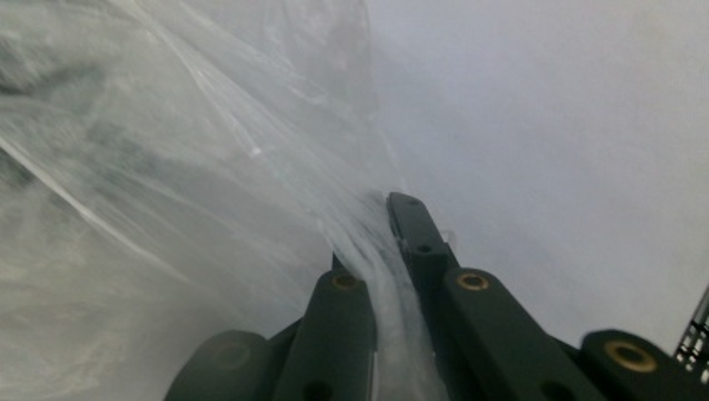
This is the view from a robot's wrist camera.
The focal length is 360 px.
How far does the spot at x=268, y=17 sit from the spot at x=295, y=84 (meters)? approximately 0.040 m
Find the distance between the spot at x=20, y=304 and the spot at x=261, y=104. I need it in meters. approximately 0.110 m
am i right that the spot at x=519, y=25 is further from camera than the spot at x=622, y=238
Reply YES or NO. YES
